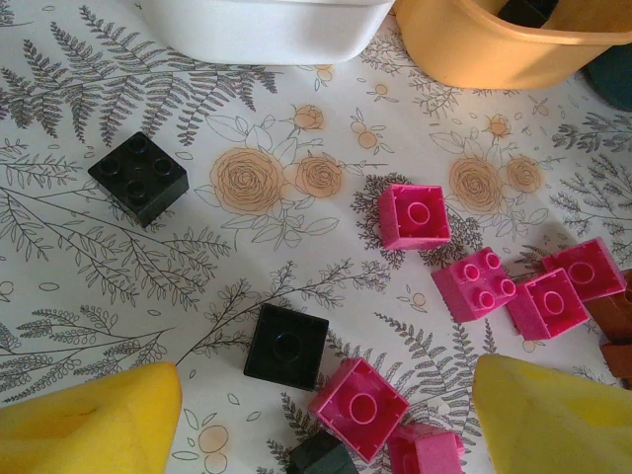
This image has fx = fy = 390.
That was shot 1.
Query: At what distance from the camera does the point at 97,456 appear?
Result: about 6.3 centimeters
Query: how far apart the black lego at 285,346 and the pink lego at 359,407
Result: about 4.4 centimeters
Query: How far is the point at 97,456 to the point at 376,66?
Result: about 26.2 centimeters
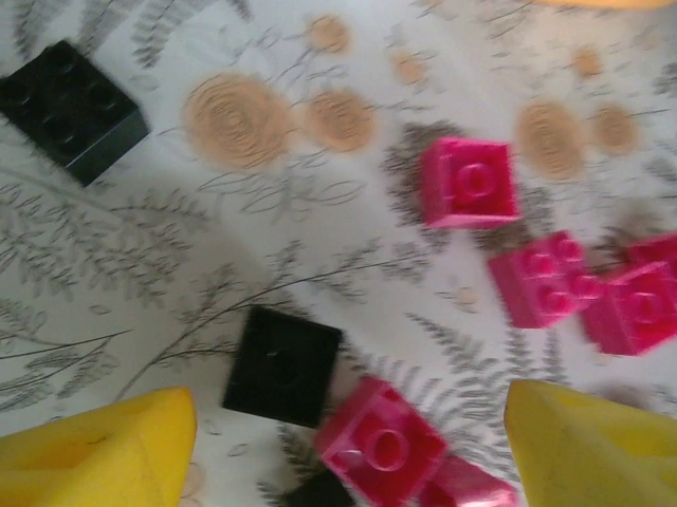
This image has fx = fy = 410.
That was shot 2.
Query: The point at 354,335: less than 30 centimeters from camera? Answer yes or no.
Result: yes
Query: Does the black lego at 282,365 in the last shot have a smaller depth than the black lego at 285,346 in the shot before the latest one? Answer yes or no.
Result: yes
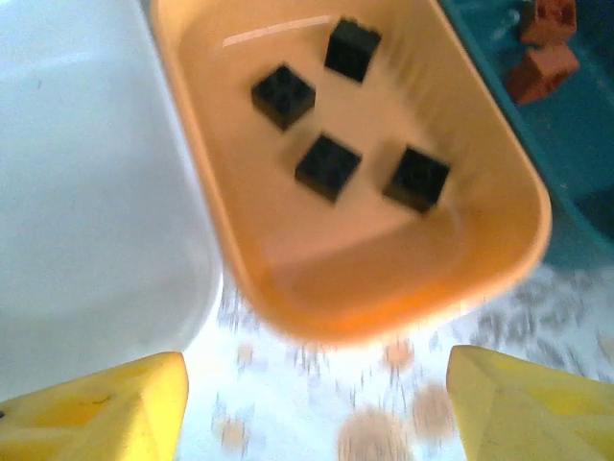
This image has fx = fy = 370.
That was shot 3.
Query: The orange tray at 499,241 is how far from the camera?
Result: about 20.9 centimeters
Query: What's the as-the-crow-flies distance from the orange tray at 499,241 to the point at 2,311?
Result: about 28.6 centimeters
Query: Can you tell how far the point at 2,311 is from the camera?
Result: about 21.2 centimeters
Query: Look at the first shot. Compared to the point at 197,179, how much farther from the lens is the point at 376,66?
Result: about 5.6 centimeters
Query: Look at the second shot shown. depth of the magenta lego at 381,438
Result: about 13.6 centimeters
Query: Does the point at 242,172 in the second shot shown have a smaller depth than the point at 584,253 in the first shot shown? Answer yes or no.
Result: yes
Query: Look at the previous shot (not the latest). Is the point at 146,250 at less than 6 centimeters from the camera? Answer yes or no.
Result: no
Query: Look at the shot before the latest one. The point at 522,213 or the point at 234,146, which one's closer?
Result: the point at 234,146
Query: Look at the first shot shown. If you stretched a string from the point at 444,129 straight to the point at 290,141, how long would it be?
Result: about 10.8 centimeters
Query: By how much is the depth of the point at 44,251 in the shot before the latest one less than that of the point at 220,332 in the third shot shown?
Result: 8.4 centimeters
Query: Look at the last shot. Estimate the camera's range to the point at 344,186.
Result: about 23.5 centimeters
